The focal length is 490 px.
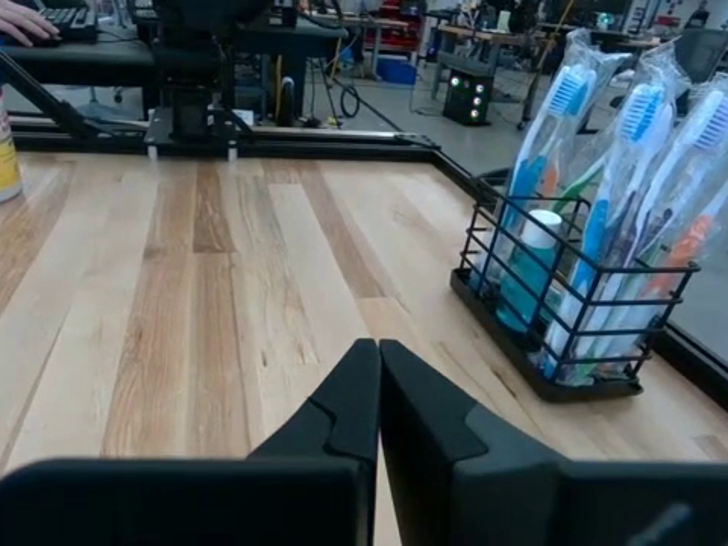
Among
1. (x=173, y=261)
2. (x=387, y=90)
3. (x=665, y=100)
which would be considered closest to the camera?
(x=665, y=100)

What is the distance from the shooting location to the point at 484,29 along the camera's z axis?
193.96 inches

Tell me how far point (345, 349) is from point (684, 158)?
0.238 m

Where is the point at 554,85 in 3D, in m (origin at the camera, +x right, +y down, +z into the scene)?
(0.127, -0.125, 0.336)

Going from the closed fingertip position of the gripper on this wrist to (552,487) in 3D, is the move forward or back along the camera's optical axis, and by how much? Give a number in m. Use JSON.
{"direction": "back", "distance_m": 0.071}

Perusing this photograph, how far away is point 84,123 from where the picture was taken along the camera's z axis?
62.7cm

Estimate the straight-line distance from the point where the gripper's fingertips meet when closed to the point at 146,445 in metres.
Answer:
0.208

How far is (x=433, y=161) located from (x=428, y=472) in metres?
0.749

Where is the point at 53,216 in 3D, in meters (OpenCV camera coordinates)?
(-0.311, -0.057, 0.469)

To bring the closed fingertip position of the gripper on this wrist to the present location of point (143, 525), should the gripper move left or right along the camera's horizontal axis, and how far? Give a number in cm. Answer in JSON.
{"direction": "left", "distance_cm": 1.9}

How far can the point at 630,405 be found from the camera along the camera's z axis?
1.142 feet

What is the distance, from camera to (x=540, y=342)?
0.348m

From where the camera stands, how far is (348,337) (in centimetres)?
37.1

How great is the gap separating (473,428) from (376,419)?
0.013m

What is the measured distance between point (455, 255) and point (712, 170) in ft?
0.826

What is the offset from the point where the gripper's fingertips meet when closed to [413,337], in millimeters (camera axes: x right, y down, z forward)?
(34, 31, 273)

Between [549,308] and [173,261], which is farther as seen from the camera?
[173,261]

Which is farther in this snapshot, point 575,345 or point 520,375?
point 520,375

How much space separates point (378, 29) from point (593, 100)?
5.583m

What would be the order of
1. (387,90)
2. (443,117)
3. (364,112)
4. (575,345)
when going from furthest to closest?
(387,90) > (443,117) > (364,112) > (575,345)

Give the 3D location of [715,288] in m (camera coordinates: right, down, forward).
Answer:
(1.743, 0.080, 2.544)

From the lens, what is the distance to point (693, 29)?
411.5 centimetres

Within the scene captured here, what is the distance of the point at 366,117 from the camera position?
4.533 m

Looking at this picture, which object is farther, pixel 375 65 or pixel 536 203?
pixel 375 65

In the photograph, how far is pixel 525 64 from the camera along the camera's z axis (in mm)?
5124

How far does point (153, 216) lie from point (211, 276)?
0.138 m

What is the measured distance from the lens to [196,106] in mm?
654
